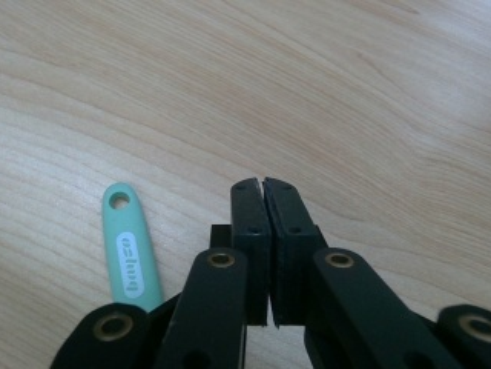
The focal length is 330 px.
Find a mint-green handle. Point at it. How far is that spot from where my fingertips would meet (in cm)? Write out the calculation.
Where the fingertips would meet: at (258, 210), depth: about 11.2 cm
Mint-green handle: at (131, 254), depth: about 12.5 cm
Forward = object depth - fingertip depth = 12.5 - 11.2 = 1.3 cm
Right of the fingertips: about -4.7 cm
Down from the fingertips: about 1.8 cm
Straight-line distance = sqrt(forward^2 + right^2 + down^2) = sqrt(1.3^2 + (-4.7)^2 + 1.8^2) = 5.2 cm
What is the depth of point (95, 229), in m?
0.13
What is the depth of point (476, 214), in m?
0.16
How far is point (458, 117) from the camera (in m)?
0.18
